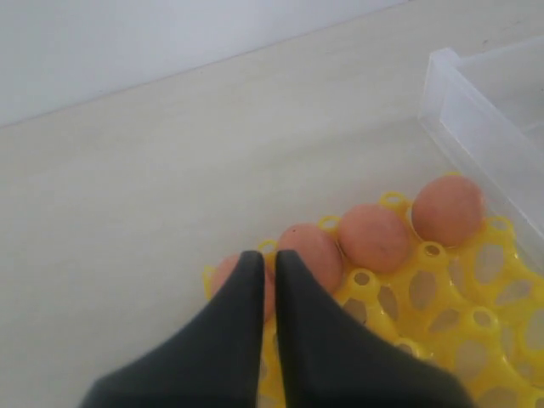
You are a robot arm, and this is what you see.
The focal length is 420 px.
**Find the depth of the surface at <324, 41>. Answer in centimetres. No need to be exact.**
52

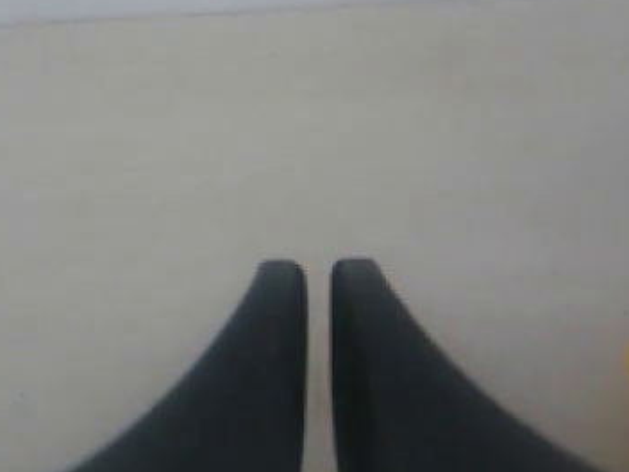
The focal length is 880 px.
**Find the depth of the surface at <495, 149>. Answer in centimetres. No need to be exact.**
41

